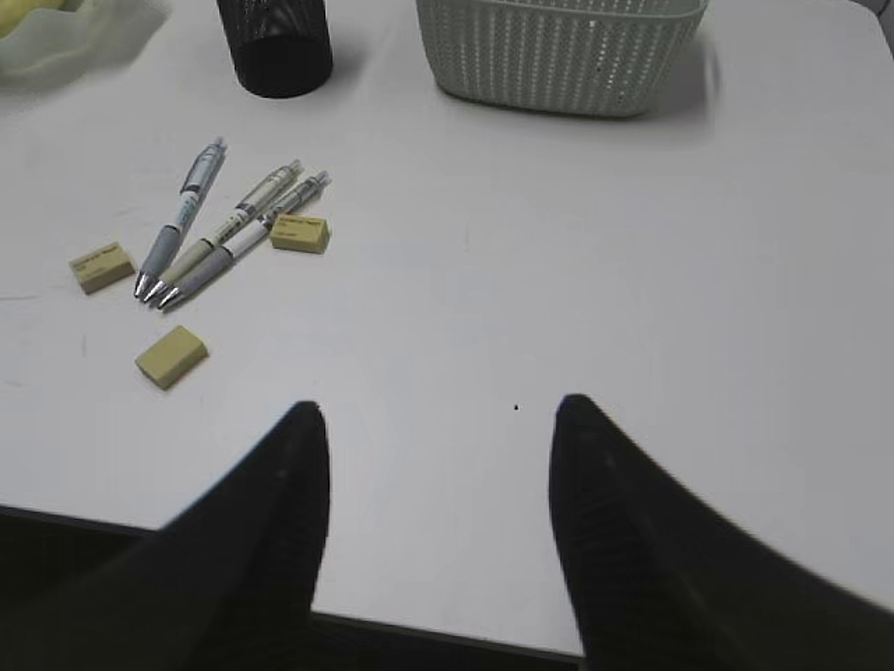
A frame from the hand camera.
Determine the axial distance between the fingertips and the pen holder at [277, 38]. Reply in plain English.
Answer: Moving straight along its axis, the tool tip reaches the level of the pen holder at [277, 38] after 16.8 in.
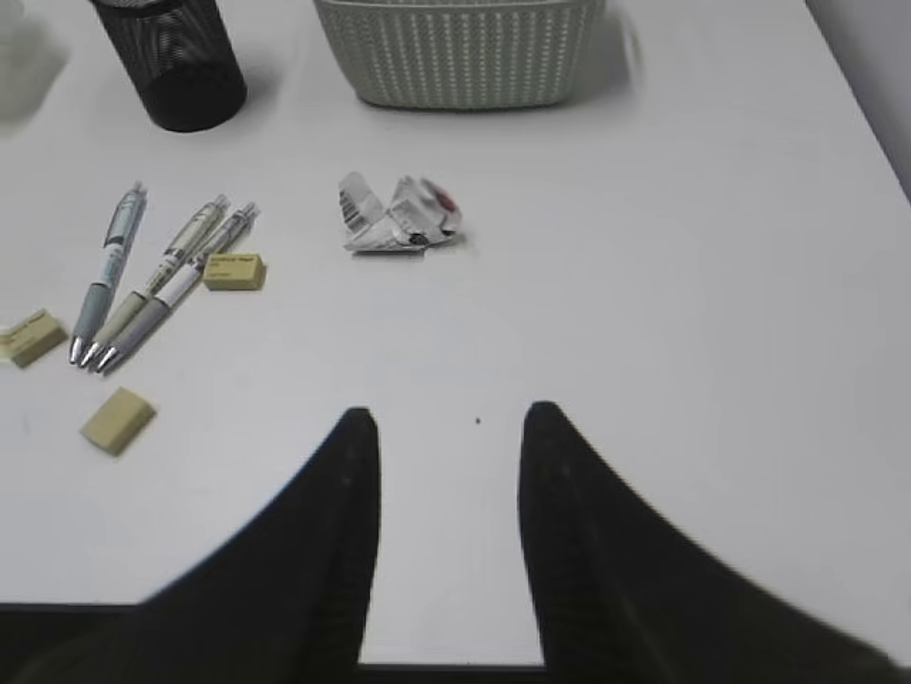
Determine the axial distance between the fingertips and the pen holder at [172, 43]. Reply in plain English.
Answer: Moving straight along its axis, the tool tip reaches the level of the pen holder at [172, 43] after 15.8 in.
